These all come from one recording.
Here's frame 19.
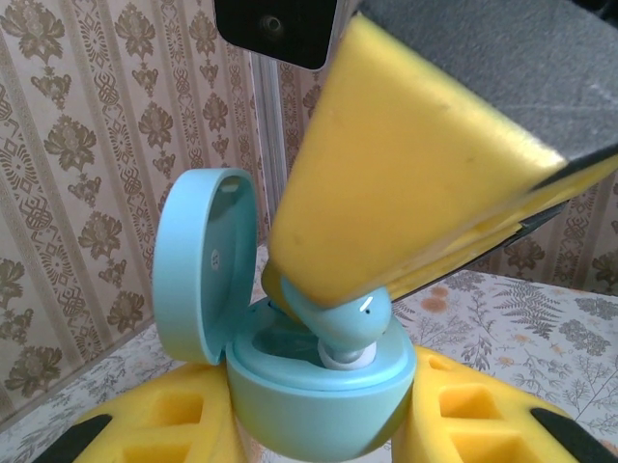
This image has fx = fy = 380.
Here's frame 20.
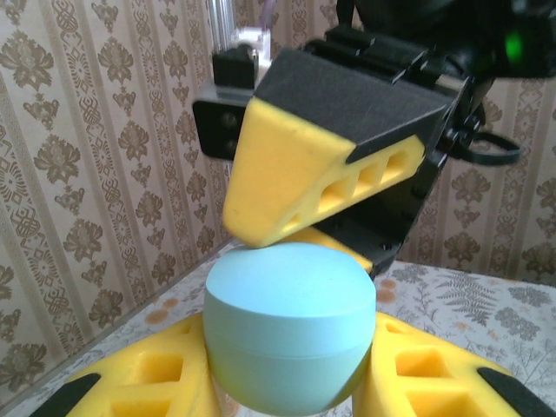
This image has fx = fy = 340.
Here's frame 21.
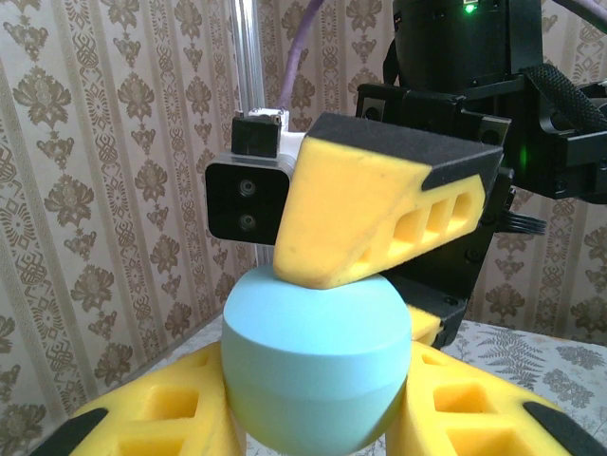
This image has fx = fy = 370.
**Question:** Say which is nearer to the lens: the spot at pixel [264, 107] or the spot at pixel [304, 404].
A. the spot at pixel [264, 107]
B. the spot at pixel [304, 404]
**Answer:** B.

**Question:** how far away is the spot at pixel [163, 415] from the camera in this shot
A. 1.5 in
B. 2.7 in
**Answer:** B.

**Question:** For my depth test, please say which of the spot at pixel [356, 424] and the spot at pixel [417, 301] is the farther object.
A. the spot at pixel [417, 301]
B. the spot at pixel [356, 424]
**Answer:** A.

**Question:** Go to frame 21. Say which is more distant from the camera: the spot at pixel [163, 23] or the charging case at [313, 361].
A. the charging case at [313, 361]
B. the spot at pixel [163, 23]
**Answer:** B.

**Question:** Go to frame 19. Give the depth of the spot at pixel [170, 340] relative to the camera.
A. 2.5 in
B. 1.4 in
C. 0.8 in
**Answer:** A.

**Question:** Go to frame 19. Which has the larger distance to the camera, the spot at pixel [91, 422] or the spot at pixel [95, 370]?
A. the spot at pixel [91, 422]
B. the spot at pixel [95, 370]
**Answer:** B.

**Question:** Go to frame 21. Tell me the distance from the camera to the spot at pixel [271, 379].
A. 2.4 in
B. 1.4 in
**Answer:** A.

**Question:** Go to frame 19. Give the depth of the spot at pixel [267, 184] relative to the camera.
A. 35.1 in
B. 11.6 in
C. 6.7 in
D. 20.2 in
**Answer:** A.

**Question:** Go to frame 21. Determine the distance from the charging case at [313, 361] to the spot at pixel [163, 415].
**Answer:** 1.3 in.

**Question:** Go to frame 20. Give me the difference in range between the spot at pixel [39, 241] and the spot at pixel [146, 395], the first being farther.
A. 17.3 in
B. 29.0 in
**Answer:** A.

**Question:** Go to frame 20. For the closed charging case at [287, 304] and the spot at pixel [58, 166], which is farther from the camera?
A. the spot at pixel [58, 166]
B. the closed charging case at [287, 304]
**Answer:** A.

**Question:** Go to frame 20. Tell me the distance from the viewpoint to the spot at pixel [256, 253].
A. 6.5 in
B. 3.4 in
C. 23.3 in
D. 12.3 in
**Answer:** B.

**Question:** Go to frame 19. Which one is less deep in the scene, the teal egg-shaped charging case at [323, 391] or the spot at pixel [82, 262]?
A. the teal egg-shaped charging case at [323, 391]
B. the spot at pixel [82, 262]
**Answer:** A.

